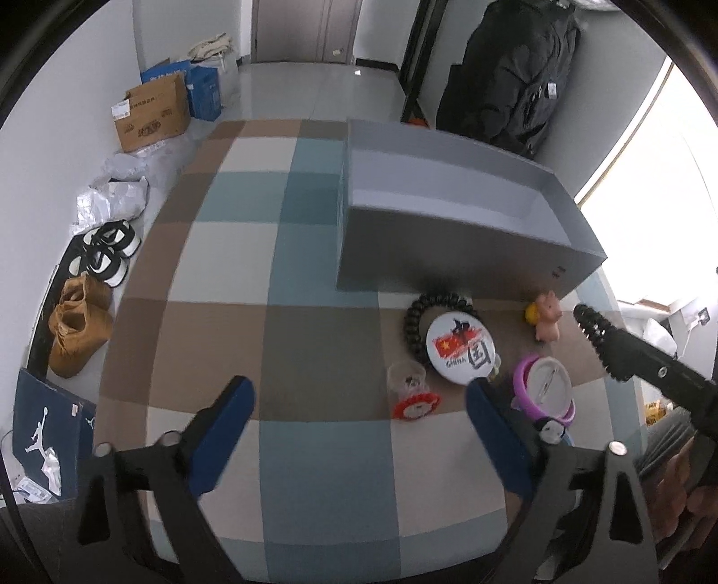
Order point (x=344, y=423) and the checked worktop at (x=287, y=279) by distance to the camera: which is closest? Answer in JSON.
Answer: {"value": "point (x=344, y=423)"}
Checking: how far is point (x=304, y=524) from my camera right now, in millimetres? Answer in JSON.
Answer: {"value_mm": 96}
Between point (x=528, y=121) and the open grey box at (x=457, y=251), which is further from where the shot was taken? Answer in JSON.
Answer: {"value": "point (x=528, y=121)"}
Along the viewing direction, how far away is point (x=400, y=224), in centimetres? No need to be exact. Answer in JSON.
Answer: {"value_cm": 11}
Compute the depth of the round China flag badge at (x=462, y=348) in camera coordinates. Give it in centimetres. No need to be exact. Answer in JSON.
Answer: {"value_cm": 14}
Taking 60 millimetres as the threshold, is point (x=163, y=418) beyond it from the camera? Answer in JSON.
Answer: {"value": true}
